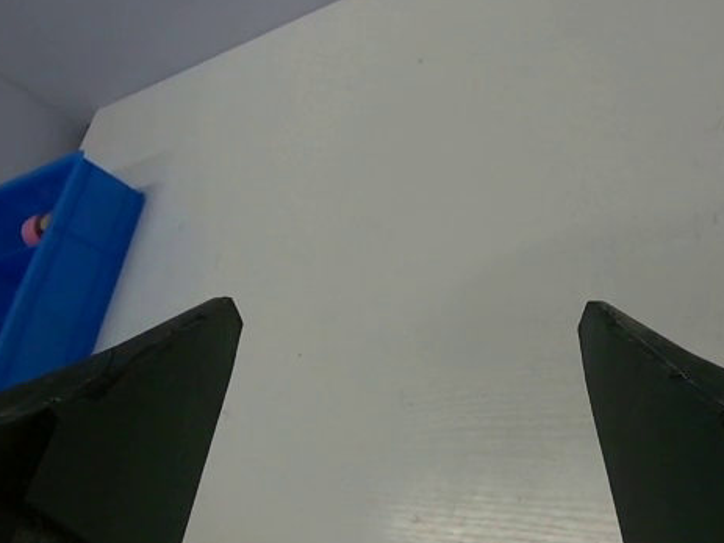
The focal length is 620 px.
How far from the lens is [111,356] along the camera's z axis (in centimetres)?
11.0

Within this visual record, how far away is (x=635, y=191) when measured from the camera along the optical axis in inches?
14.24

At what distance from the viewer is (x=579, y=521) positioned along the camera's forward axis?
1.003ft

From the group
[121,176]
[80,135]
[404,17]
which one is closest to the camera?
[404,17]

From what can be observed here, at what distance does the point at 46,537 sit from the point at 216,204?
1.862 feet

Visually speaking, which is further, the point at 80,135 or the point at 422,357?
the point at 80,135

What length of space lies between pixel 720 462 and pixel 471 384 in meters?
0.306

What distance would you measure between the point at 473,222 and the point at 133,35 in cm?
56.8

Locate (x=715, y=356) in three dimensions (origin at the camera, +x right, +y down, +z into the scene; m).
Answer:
(0.180, 0.044, 0.298)

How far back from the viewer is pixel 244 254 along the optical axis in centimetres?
56.7

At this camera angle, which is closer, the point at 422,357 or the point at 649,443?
the point at 649,443

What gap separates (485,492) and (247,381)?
222 mm

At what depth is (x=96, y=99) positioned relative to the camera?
0.907m

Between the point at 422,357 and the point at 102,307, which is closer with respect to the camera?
the point at 422,357

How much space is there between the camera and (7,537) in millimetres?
77

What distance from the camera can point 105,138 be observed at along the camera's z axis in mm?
867

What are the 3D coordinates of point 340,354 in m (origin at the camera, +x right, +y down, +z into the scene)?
(-0.015, 0.059, 0.449)

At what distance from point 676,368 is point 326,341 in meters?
0.378

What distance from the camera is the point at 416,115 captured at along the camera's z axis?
20.21 inches

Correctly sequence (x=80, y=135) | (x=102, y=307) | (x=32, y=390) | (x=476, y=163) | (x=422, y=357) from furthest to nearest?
(x=80, y=135), (x=102, y=307), (x=476, y=163), (x=422, y=357), (x=32, y=390)

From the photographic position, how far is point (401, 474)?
0.379 meters

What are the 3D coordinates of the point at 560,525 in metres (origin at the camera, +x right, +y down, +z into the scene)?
(0.102, 0.130, 0.311)

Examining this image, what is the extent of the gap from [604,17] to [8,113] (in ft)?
2.651
